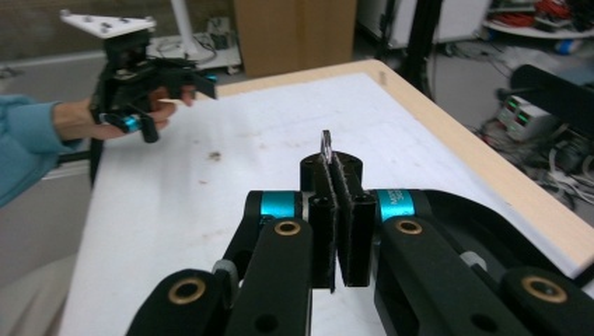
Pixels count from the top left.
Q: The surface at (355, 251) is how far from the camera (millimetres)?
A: ~82mm
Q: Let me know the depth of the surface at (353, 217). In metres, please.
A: ~0.079m
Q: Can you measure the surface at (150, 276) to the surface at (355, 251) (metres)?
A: ~0.309m
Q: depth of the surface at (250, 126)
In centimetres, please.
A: ~52.0cm
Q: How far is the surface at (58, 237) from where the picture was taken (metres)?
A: ~1.232m
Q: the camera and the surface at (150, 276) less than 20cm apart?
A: no
